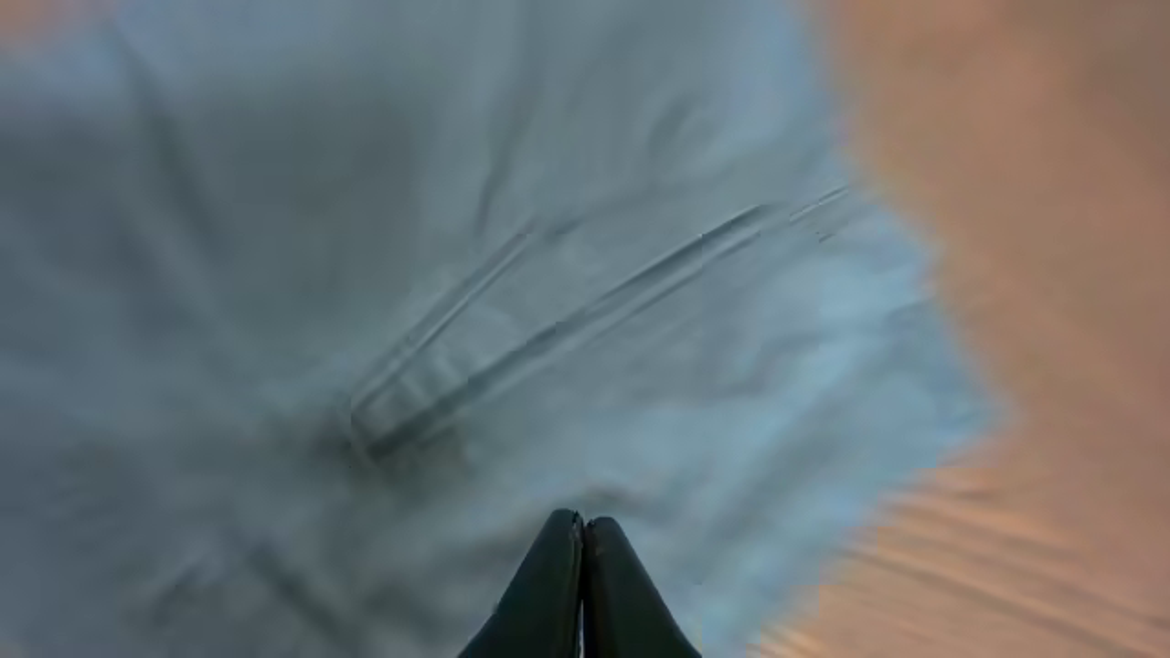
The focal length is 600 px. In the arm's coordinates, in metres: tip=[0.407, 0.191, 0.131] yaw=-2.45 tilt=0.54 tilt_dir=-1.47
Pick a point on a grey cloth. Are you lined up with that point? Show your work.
Grey cloth: pixel (366, 218)
Spot straight below the gripper: (468, 411)
Error right in the image ≈ -0.037 m
Error up in the image ≈ 0.072 m
Image right, in the arm's axes = (cos(yaw), sin(yaw)) = (cos(-2.45), sin(-2.45)) = (-0.770, -0.638)
Image up, in the arm's axes = (-sin(yaw), cos(yaw)) = (0.638, -0.770)
Move = error right × image right + error up × image up = -0.037 × (-0.770, -0.638) + 0.072 × (0.638, -0.770) = (0.074, -0.032) m
New position = tip + move = (0.407, 0.191) + (0.074, -0.032) = (0.481, 0.159) m
Distance to move = √(0.074² + (-0.032)²) = 0.081 m
Lined up (within 0.02 m)? 0.081 ≥ 0.02, so no
